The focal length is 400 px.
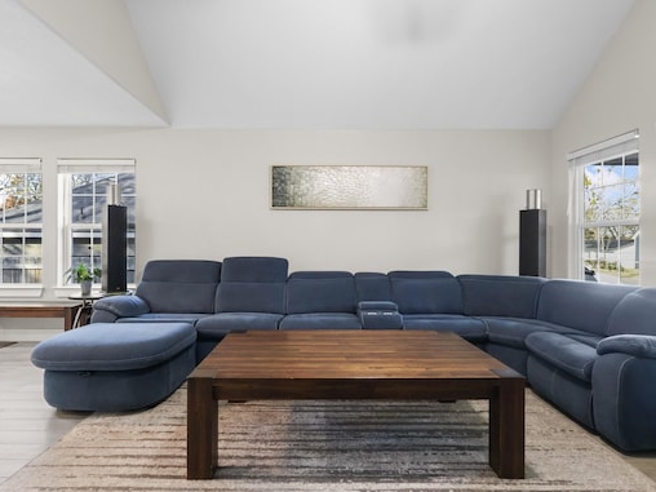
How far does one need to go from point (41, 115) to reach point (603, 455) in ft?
18.1

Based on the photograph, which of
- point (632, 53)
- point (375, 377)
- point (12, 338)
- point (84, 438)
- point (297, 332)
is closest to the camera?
point (375, 377)

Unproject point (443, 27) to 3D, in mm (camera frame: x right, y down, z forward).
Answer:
(1063, -2017, 3698)

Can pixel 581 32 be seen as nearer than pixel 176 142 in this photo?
Yes

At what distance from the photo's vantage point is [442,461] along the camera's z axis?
6.72 ft

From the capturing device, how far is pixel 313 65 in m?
3.96

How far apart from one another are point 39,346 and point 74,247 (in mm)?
2442

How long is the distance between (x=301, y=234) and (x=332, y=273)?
68 cm

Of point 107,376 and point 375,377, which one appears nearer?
point 375,377

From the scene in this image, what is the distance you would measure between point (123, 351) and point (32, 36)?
2.20 m

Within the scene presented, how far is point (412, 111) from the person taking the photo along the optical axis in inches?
174

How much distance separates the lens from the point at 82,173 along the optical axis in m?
4.57

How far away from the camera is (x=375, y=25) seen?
12.0 feet

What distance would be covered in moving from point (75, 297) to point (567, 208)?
17.4 ft

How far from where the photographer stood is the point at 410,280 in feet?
13.3

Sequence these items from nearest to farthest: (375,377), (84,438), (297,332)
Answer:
1. (375,377)
2. (84,438)
3. (297,332)

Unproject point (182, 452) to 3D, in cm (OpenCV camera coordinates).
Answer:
(-78, 110, 210)

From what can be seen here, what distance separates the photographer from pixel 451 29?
370 cm

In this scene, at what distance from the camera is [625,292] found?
3.13 m

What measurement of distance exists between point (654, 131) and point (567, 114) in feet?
3.99

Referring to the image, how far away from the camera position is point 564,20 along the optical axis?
11.9 ft

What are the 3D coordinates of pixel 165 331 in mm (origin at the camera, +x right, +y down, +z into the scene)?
(-1198, 628, 2897)

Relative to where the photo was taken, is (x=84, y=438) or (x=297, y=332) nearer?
(x=84, y=438)
